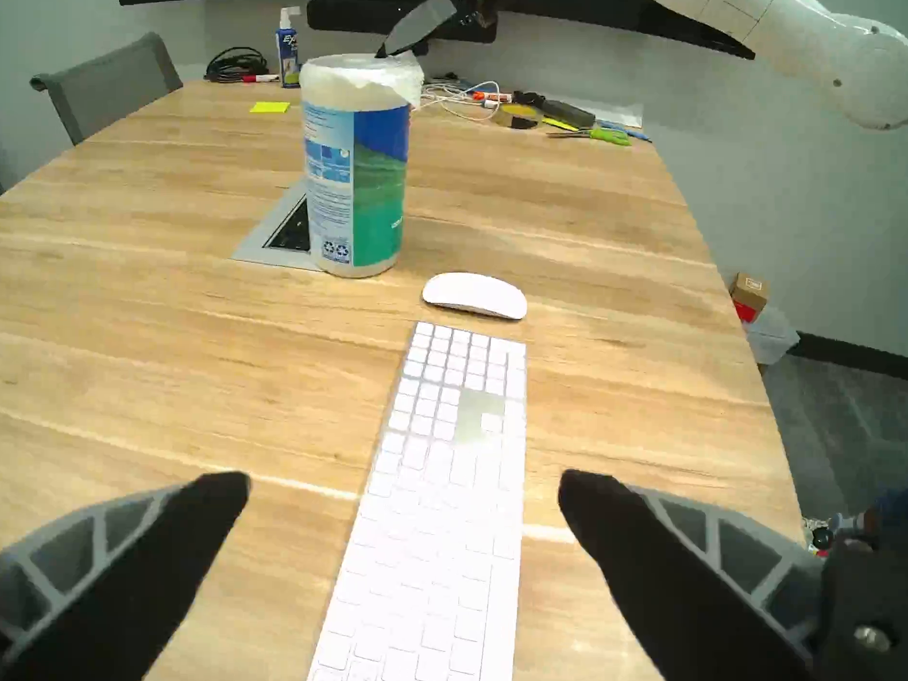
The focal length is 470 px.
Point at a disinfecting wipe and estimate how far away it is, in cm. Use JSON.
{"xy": [357, 100], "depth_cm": 39.9}
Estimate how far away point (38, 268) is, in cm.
52.4
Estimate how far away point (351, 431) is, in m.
0.380
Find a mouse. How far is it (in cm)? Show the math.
Location: (456, 289)
Endpoints: (425, 284), (526, 302)
Apparent span = sqrt((526 - 425)^2 + (302 - 284)^2) = 103 px
True span: about 11.2 cm
Depth = focal length * true span / apparent span = 470 * 11.2 / 103 = 51.1 cm
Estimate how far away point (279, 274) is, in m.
0.535
